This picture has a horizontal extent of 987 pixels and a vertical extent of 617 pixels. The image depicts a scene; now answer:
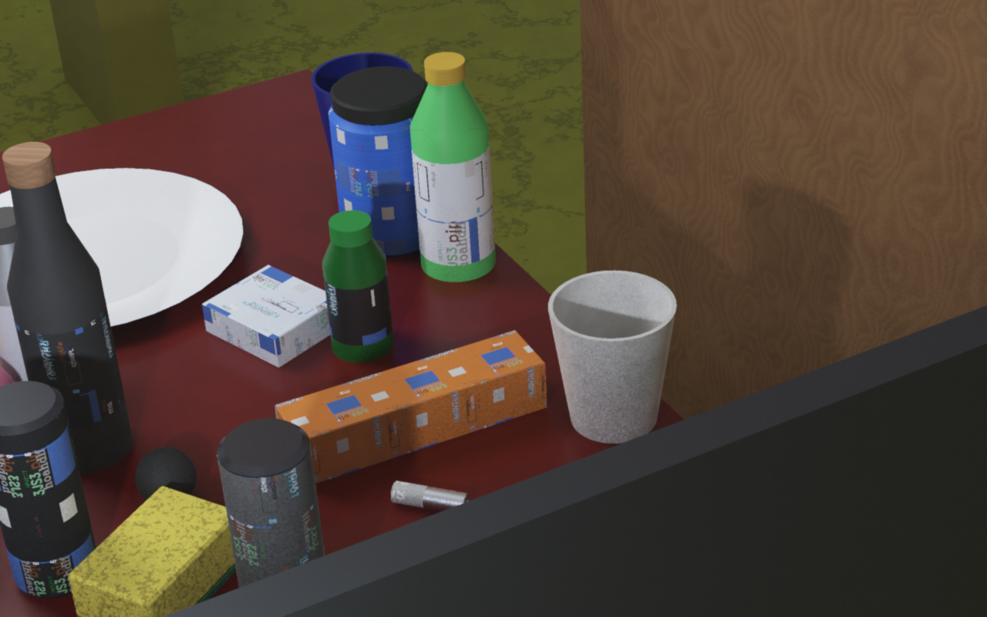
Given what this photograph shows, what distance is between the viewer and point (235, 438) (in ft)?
3.46

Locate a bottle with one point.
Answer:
[63,312]

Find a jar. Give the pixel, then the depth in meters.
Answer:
(378, 151), 1.406 meters

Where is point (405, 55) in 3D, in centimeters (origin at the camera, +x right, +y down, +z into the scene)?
(-15.3, -44.0, 321.6)

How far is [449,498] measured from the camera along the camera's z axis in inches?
46.87

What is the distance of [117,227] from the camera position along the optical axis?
1518 mm

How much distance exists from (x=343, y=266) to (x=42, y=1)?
2.38 m

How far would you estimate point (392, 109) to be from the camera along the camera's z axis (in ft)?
4.57

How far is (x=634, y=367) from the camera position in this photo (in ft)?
3.96

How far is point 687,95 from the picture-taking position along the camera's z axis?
175.0 centimetres

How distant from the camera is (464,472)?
1233mm

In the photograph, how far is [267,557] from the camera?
1063 millimetres

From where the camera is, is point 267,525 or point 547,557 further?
point 267,525

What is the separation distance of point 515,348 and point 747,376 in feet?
1.90

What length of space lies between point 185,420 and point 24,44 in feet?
7.23

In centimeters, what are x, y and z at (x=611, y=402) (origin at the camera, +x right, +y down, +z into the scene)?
(7.8, 6.3, 122.6)

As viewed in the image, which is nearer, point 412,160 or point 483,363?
point 483,363

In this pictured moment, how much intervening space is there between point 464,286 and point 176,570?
402 millimetres

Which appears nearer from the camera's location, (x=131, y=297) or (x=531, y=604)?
(x=531, y=604)
